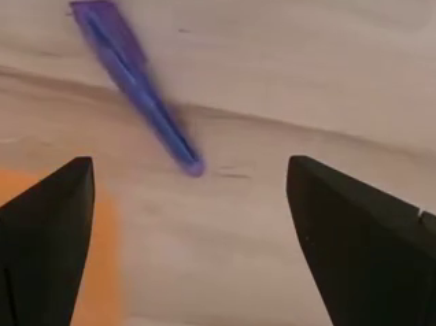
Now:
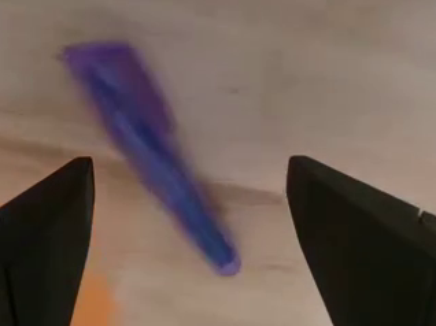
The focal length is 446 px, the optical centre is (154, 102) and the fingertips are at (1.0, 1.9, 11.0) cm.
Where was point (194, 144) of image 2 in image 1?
[164, 72]
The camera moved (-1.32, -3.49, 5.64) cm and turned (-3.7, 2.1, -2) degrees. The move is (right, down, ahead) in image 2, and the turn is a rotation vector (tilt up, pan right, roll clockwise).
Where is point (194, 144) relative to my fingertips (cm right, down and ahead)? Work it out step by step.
Match in image 1: (164, 72)
Lens distortion: small
Without the rotation = (164, 72) rotated by (3.7, -2.1, 2) degrees = (149, 43)
Disparity in y = 43 − 144 = -101 px
Pixels from centre = 43 − 102 = -59 px
Depth = (focal length × move down − pixels from centre × move ahead) ÷ disparity = (446 × (-3.49) − (-59) × 5.64) ÷ (-101) = (-1556.54 − (-332.76)) ÷ (-101) = -1223.78 ÷ (-101) = 12.1 cm
Right of the camera = (x − centre x) × depth ÷ focal length = (194 − 154) × 12.1 ÷ 446 = 1.1 cm
Down from the camera = (y − centre y) × depth ÷ focal length = (144 − 102) × 12.1 ÷ 446 = 1.1 cm
From the fingertips = (right, down, depth) − fingertips = (1.1, 1.1, 12.1) − (1.0, 1.9, 11.0) = (0.1, -0.8, 1.1) cm
Between the fingers? maybe
